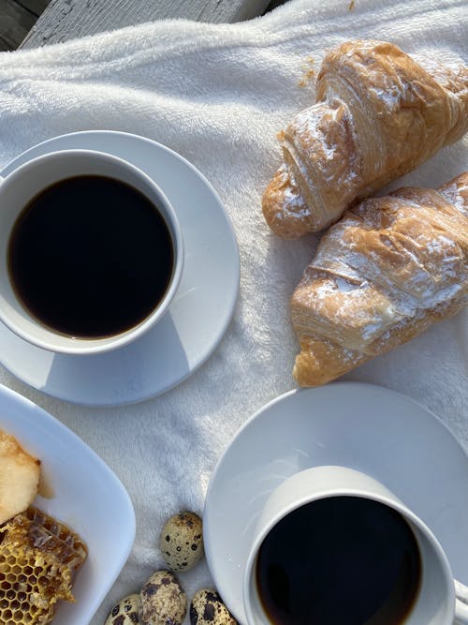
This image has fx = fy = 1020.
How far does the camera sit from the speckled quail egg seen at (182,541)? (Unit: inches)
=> 21.0 in
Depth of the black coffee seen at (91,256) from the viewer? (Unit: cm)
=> 50.2 cm
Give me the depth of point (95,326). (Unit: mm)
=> 501 mm
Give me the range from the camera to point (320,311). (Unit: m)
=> 0.507 m
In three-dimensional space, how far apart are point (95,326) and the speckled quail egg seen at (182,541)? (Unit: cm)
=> 12.4 cm
